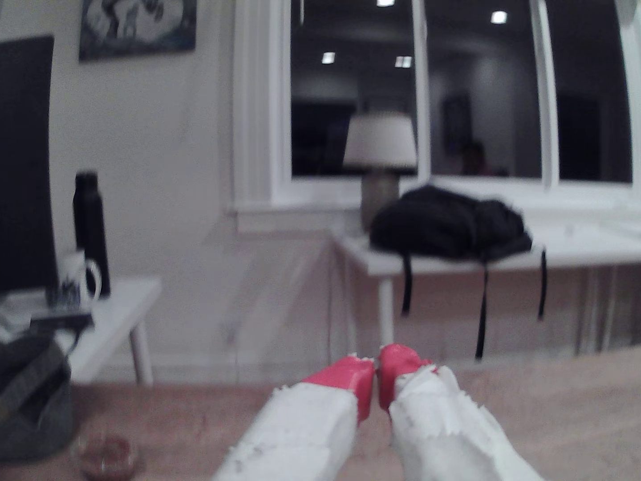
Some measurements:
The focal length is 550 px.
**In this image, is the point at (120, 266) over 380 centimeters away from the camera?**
no

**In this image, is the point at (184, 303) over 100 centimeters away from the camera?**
yes

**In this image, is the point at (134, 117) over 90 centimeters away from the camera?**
yes

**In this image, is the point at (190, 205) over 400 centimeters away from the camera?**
no

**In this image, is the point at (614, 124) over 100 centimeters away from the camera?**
yes

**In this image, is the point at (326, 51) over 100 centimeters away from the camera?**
yes

